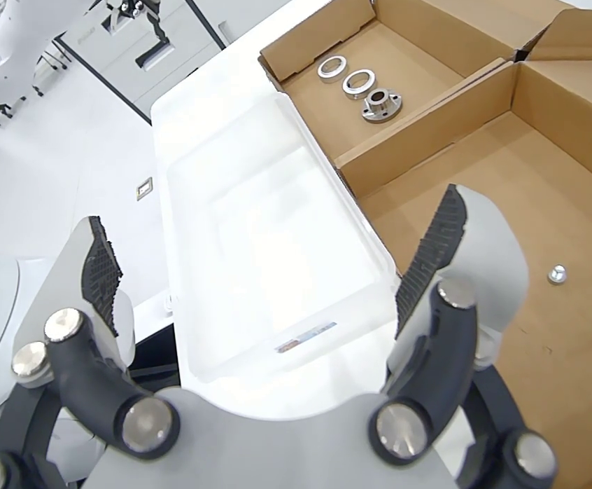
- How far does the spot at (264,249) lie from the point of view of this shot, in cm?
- about 44.4 centimeters
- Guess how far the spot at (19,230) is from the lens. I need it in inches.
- about 93.6 inches
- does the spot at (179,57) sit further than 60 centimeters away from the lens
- yes
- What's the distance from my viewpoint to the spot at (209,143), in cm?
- about 44.2 centimeters
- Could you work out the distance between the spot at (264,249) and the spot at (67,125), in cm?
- about 344.2 centimeters
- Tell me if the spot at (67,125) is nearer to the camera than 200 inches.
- yes
